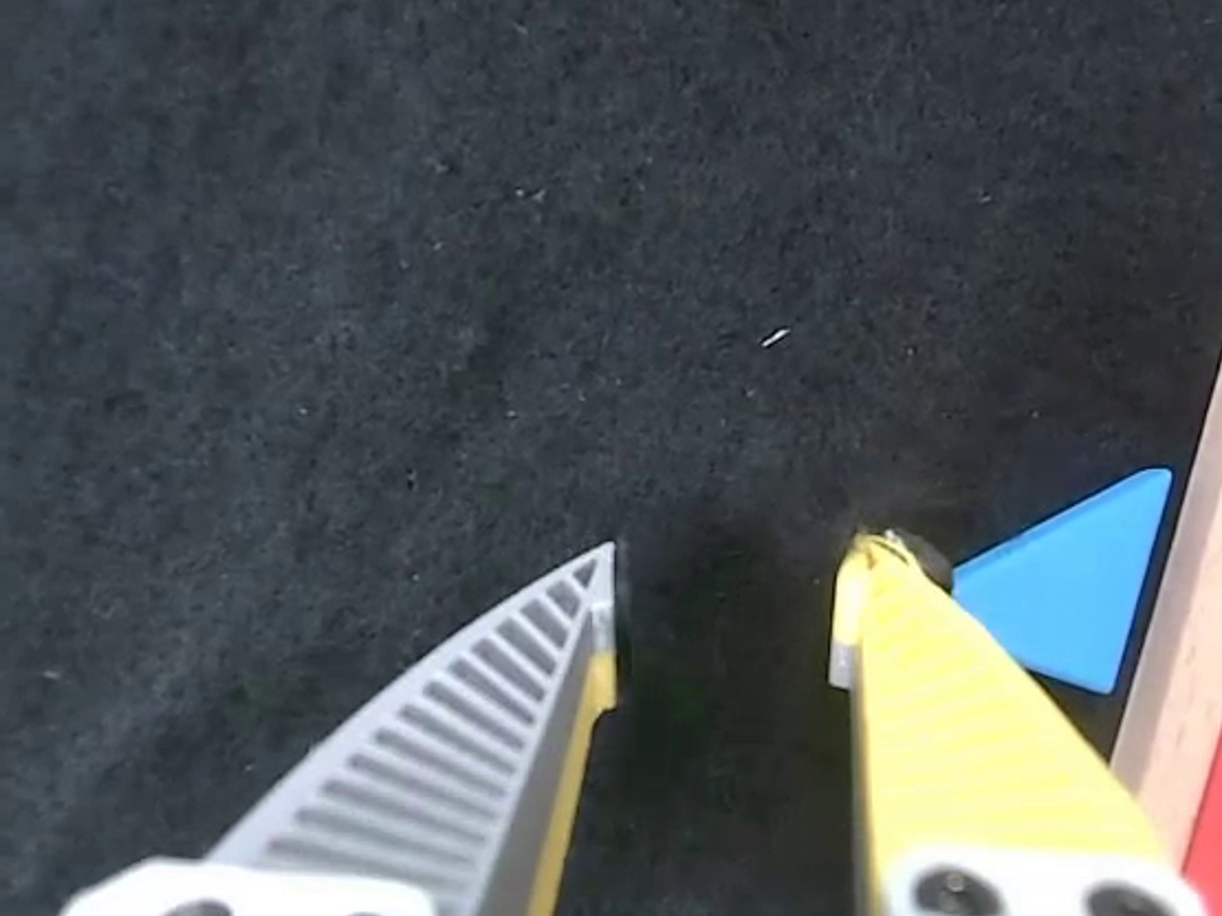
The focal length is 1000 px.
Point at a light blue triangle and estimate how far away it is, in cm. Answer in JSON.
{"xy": [1066, 566], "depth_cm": 14.3}
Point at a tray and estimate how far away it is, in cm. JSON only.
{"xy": [1207, 549], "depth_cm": 14.5}
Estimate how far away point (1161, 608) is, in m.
0.146
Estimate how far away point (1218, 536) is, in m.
0.145
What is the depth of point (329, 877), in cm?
7.8
